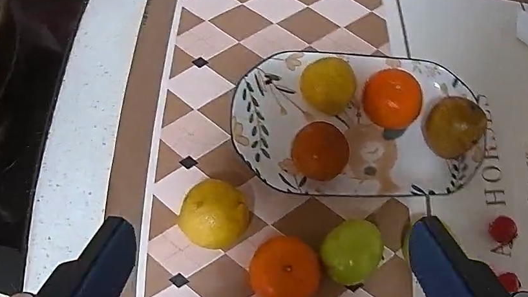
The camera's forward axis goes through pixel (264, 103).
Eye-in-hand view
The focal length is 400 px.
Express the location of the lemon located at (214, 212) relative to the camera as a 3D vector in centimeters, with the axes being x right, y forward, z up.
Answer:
-4.6, 32.1, -8.5
